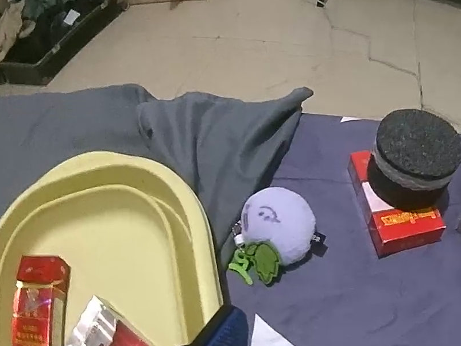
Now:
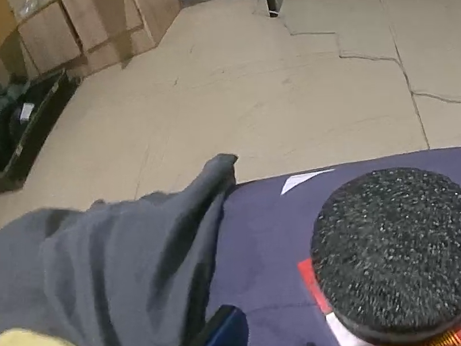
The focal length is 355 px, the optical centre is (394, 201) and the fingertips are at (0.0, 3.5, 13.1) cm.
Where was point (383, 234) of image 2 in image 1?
[413, 133]
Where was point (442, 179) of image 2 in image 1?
[446, 123]
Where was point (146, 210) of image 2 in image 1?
[241, 104]
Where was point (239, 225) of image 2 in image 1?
[307, 132]
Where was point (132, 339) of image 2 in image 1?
[216, 175]
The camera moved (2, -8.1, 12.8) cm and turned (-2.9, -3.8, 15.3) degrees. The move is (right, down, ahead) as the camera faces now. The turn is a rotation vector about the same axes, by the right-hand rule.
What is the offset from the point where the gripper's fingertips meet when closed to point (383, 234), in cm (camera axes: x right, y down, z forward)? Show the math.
Match in image 1: (413, 133)
Lens distortion: small
With the camera's turn undone = (413, 133) rotated by (2.9, 3.8, -15.3) degrees = (415, 108)
Disparity in y = 108 - 234 = -126 px
Pixels from centre = 108 - 201 = -93 px
Depth = (focal length * move down - pixels from centre * move ahead) / disparity = (355 * (-8.1) - (-93) * 12.8) / (-126) = (-2875.5 - (-1190.4)) / (-126) = -1685.1 / (-126) = 13.4 cm
Right of the camera = (x - centre x) * depth / focal length = (383 - 394) * 13.4 / 355 = -0.4 cm
Down from the camera = (y - centre y) * depth / focal length = (234 - 201) * 13.4 / 355 = 1.2 cm
Offset = (right, down, depth) - fingertips = (-0.4, 1.2, 13.4) - (0.0, 3.5, 13.1) = (-0.4, -2.3, 0.3) cm
Between the fingers? no
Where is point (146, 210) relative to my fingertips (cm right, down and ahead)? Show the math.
Match in image 1: (241, 104)
Lens distortion: too large to triangulate
Depth by eye ~ 20.3 cm
Right of the camera ~ -17.3 cm
Down from the camera ~ 0.6 cm
Offset = (right, down, depth) - fingertips = (-17.3, 0.6, 20.3) - (0.0, 3.5, 13.1) = (-17.3, -2.9, 7.2) cm
Between the fingers? no
